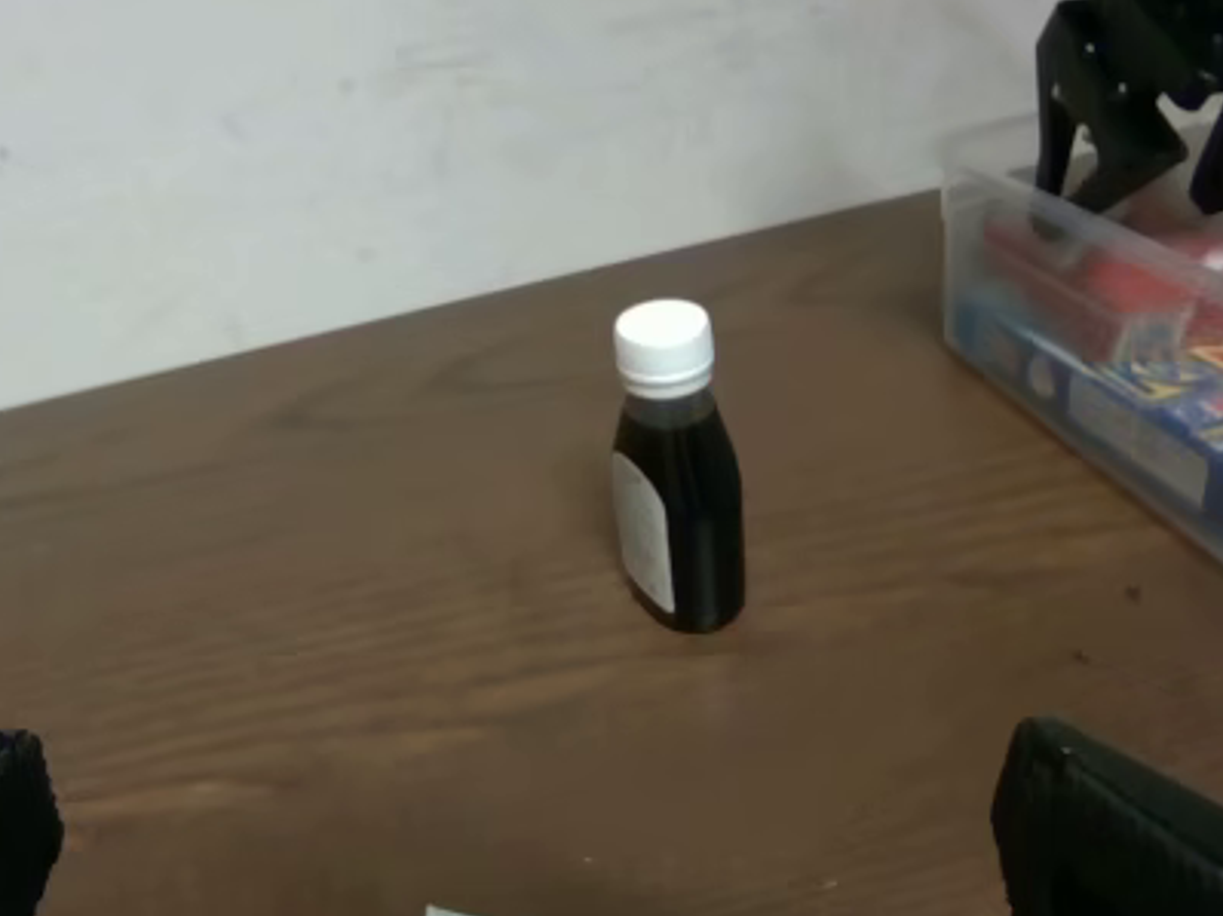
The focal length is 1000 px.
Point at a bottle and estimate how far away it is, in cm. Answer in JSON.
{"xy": [672, 467], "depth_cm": 31.3}
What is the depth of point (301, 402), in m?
0.55
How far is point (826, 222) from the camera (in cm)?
63.4
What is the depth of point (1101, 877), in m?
0.08
